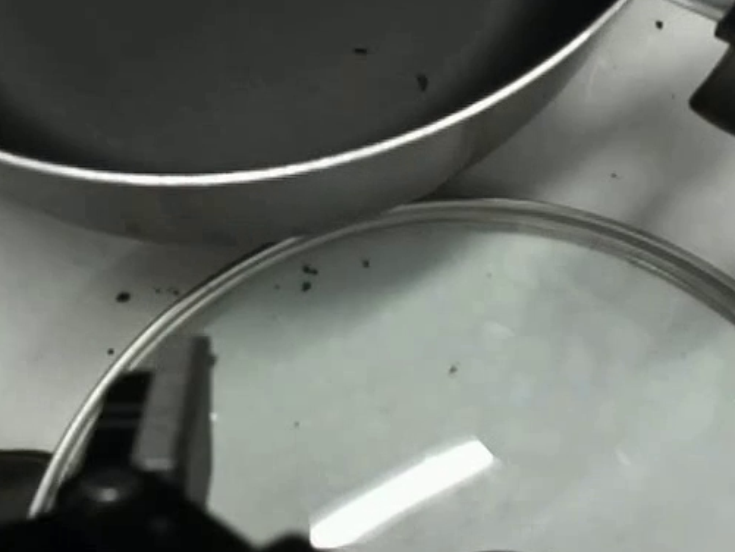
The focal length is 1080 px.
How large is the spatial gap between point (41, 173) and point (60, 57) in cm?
12.6

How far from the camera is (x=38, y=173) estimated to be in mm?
217

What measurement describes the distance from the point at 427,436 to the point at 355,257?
5.7 cm

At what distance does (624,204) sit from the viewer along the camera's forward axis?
12.96 inches

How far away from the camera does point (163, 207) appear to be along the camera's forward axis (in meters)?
0.232

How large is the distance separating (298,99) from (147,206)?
10.9 cm

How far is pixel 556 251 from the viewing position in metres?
0.328

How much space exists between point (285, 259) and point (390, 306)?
3.5 cm

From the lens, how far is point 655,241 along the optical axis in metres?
0.322

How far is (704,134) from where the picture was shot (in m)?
0.333

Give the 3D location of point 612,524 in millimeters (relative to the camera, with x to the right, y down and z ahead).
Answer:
(70, 71, 316)

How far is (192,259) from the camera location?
32.1 cm

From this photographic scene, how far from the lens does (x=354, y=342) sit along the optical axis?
0.321 m

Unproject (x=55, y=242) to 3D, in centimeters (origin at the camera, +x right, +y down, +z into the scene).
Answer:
(-9.5, -1.0, 32.0)

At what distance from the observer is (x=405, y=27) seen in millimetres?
335

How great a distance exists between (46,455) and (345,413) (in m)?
0.088

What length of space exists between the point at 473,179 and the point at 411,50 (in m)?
0.045

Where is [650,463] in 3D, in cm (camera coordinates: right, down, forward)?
(8.1, 5.4, 31.9)
